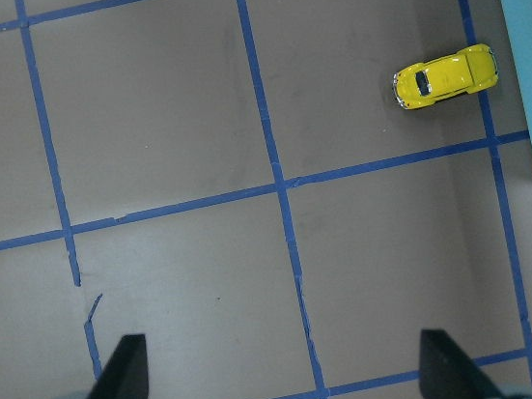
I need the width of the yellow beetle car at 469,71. 4.1cm
